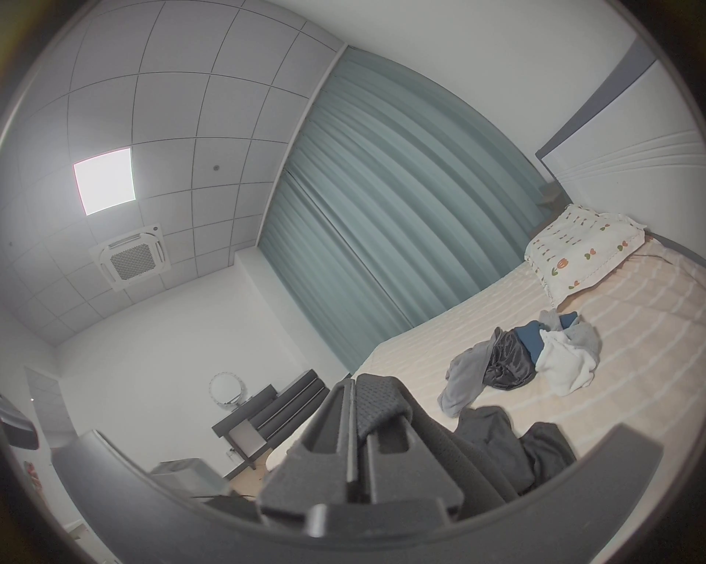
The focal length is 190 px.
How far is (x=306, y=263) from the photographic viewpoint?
2598mm

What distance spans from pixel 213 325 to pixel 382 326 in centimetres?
259.5

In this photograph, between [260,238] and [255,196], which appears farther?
[260,238]

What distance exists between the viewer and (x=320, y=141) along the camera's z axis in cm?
177.4

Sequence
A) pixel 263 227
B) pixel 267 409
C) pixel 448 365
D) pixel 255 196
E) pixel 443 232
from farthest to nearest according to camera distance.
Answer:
1. pixel 263 227
2. pixel 255 196
3. pixel 267 409
4. pixel 443 232
5. pixel 448 365

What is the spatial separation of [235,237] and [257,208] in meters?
0.629

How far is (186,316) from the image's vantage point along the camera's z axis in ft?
7.807

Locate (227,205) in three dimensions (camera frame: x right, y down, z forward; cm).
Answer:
(-164.3, -101.0, 212.8)

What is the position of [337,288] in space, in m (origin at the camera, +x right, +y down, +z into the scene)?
(-0.196, 0.080, 2.408)

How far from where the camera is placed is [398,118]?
126.7 centimetres

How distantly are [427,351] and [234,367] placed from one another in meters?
2.764

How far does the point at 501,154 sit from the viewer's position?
0.968 m

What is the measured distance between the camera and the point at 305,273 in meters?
2.703

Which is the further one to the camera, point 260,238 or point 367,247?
point 260,238

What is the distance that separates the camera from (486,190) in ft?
3.700

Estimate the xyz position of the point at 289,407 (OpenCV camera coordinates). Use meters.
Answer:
(-0.864, 1.724, 2.270)

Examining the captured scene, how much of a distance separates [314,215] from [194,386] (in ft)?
9.478

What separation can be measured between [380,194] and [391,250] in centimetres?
52.9

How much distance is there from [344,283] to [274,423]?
6.827 feet

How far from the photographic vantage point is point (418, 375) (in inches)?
33.14

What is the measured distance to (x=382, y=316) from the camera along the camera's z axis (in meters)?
2.119

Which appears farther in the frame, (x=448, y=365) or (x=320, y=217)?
(x=320, y=217)

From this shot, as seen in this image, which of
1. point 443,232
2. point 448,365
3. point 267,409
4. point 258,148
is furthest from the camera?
point 267,409
